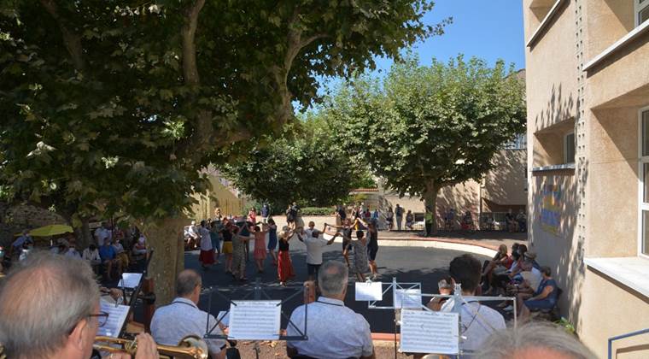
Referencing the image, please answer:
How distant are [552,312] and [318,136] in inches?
953

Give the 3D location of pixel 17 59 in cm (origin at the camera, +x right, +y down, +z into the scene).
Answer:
(-365, -143, 613)

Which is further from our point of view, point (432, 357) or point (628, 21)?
point (628, 21)

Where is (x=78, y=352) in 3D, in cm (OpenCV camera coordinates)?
(-92, 65, 193)

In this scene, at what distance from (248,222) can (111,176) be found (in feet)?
31.0

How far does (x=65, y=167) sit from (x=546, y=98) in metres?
8.51

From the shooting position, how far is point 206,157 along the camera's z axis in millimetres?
8289

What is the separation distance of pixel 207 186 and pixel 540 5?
8.76 m

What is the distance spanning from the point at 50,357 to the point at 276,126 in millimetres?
5660

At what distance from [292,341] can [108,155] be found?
3713mm

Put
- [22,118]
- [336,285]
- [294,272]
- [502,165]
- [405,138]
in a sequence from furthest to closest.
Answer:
[502,165]
[405,138]
[294,272]
[22,118]
[336,285]

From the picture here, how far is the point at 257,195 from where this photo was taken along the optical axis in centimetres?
3384

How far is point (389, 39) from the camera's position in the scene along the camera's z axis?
22.7 ft

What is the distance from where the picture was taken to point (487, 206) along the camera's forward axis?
31.1m

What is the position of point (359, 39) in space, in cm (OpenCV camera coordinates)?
(50, -199, 734)

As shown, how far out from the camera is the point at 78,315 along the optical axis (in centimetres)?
193

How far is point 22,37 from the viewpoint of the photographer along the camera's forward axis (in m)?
6.88

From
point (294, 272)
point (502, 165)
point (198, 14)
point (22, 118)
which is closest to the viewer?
point (22, 118)

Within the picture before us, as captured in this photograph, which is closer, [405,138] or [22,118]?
[22,118]

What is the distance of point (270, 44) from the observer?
7617 millimetres

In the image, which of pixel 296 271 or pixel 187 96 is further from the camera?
pixel 296 271

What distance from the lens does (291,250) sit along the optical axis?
20953mm

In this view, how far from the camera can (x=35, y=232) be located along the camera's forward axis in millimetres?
15742
